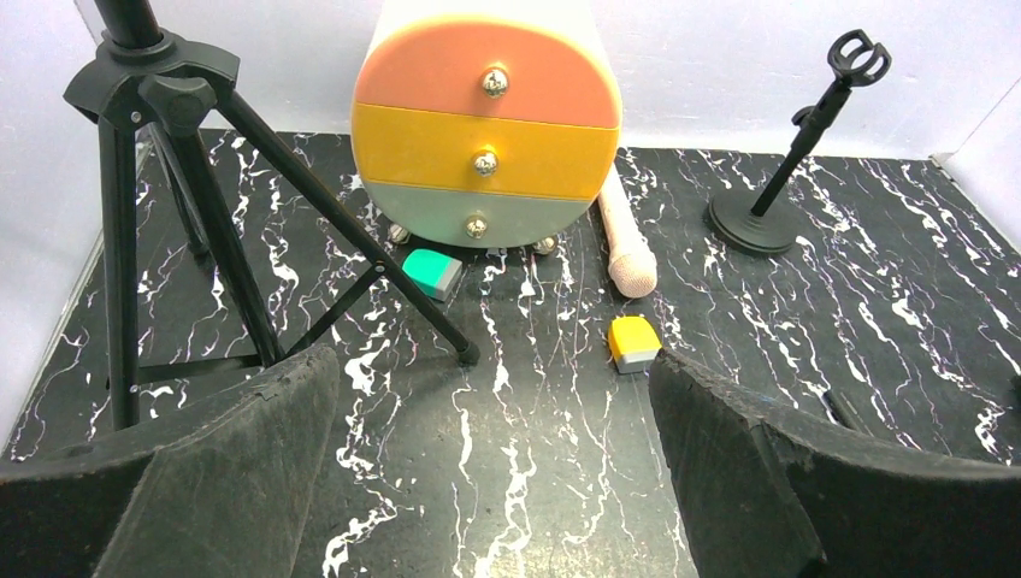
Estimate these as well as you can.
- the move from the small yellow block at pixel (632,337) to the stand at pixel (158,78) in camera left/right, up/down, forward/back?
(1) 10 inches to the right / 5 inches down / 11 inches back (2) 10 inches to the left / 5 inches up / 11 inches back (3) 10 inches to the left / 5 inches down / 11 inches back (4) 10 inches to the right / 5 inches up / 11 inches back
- (2) 10 inches to the left / 5 inches up / 11 inches back
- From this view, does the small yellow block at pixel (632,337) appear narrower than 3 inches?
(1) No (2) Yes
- (2) Yes
